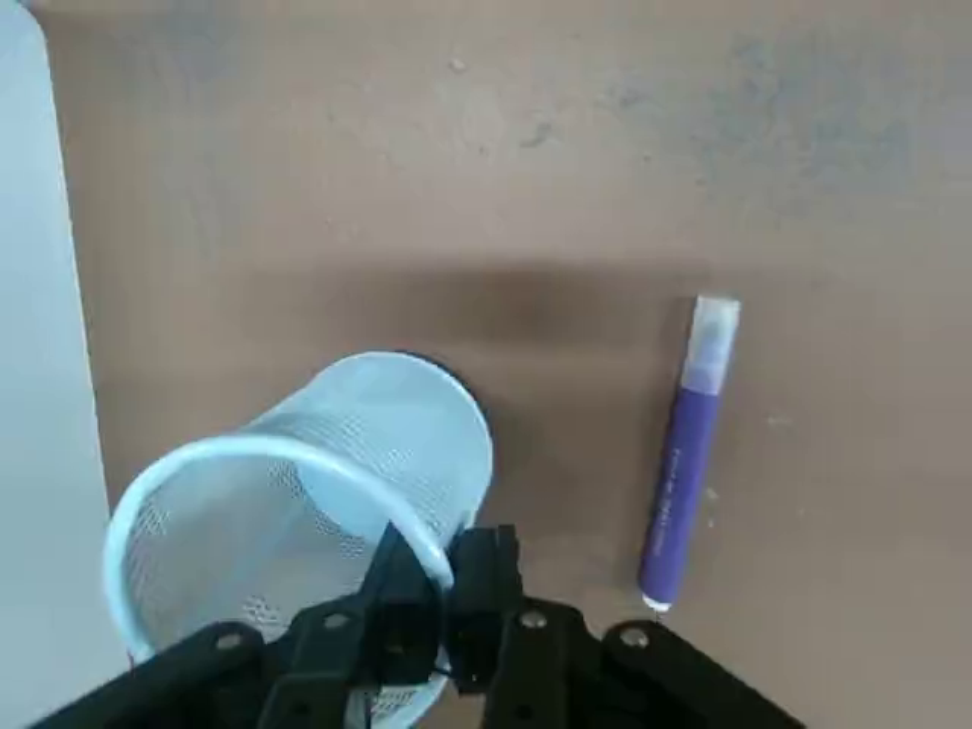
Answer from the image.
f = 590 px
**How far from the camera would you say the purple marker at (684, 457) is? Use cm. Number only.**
23.0

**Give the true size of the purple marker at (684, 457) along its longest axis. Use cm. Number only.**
13.2

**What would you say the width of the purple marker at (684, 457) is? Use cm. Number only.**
1.7

